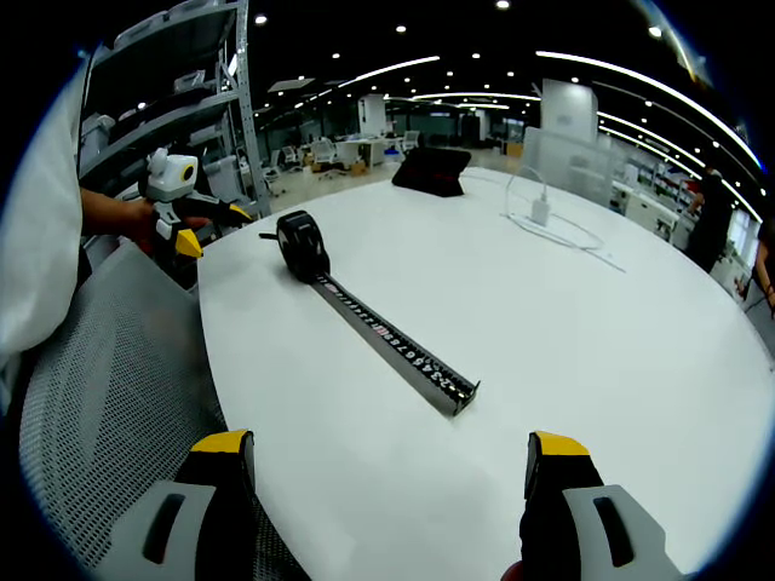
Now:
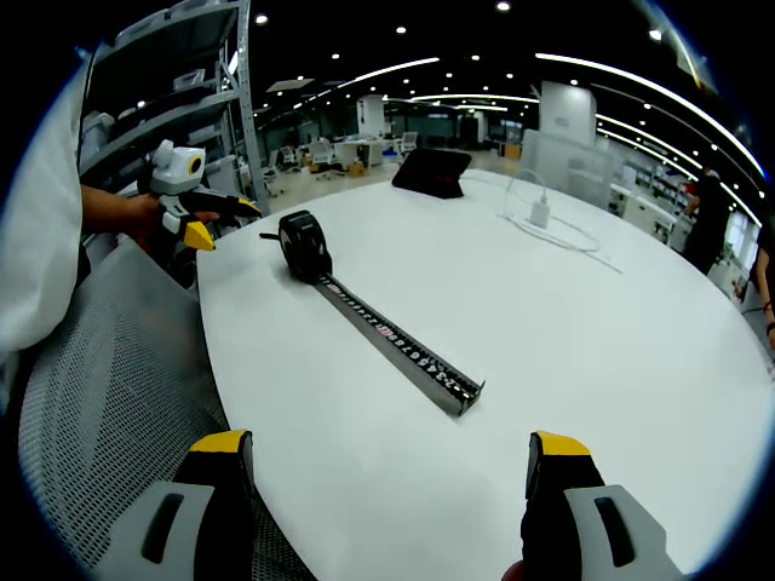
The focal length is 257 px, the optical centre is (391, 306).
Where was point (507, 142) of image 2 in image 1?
[509, 140]
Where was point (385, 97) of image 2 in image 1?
[386, 96]
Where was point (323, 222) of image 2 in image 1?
[321, 222]
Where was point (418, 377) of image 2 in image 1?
[413, 376]
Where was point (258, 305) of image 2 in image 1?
[257, 305]
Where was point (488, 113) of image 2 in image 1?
[490, 111]
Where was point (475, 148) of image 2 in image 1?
[477, 146]
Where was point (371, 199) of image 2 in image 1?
[370, 198]
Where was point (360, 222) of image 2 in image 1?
[359, 221]
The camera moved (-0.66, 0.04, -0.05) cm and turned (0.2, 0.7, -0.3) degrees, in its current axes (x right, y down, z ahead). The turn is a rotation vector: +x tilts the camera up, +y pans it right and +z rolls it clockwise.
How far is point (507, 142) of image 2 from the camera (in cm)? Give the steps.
Match in image 1: (509, 140)
Lens distortion: too large to triangulate
Estimated depth: about 436.9 cm
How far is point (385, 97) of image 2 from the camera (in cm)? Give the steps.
Match in image 1: (386, 96)
Lens distortion: too large to triangulate
Estimated depth: about 443.2 cm
